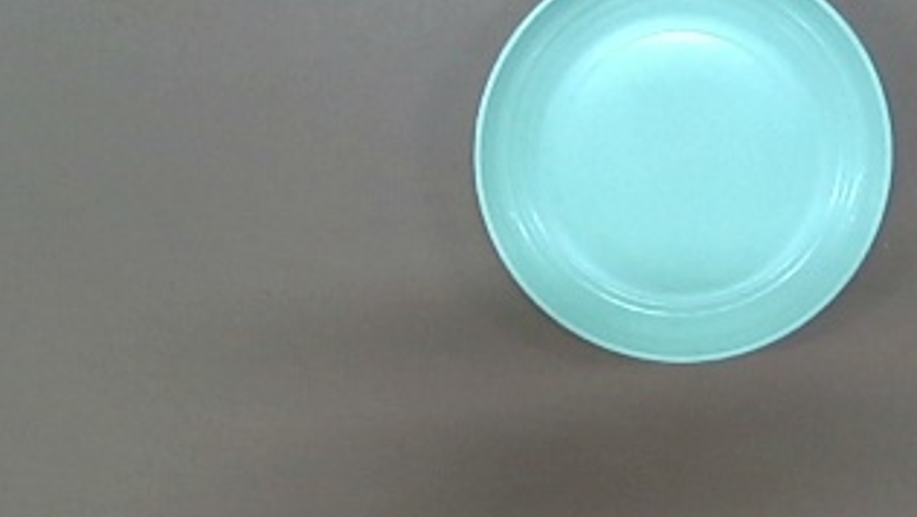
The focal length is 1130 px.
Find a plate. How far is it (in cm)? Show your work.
Location: (686, 152)
Opposite edges: (477, 155), (892, 155)
Apparent span = 892 - 477 = 415 px
Actual span ≈ 19.6 cm
Depth = focal length × actual span / apparent span = 1130 × 19.6 / 415 = 53.4 cm
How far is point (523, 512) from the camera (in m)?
0.59
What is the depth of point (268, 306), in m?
0.57
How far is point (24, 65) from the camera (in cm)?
55.6
